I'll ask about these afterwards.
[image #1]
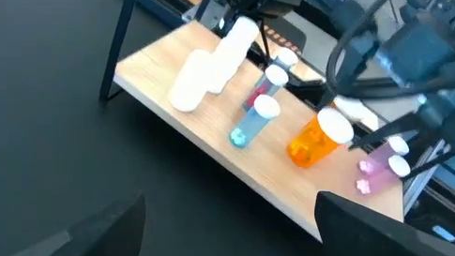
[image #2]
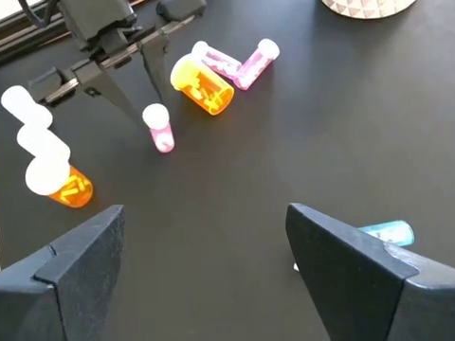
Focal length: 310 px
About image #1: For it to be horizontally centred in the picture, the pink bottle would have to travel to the left.
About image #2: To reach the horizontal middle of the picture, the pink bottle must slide right.
